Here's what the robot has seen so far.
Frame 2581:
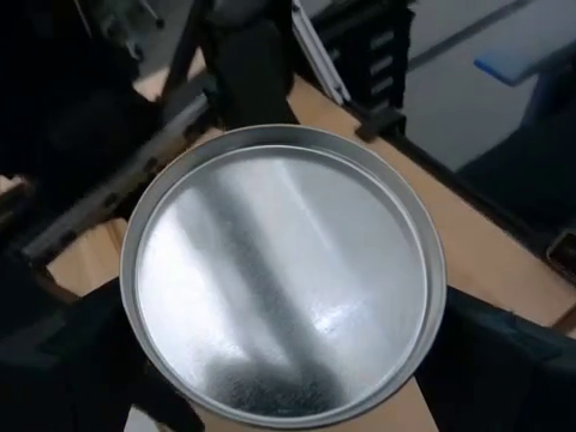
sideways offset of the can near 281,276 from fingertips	left by 0.1 inches
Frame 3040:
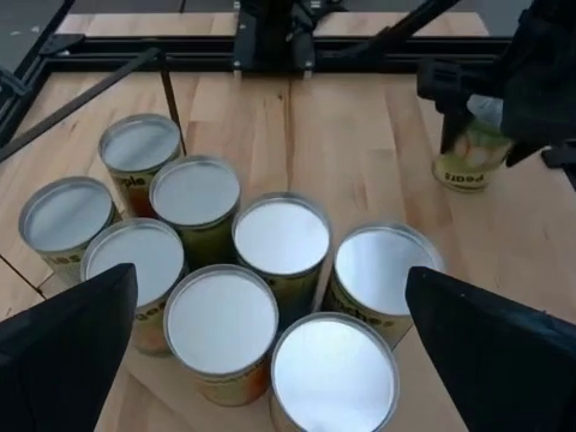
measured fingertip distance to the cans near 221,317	4.8 inches
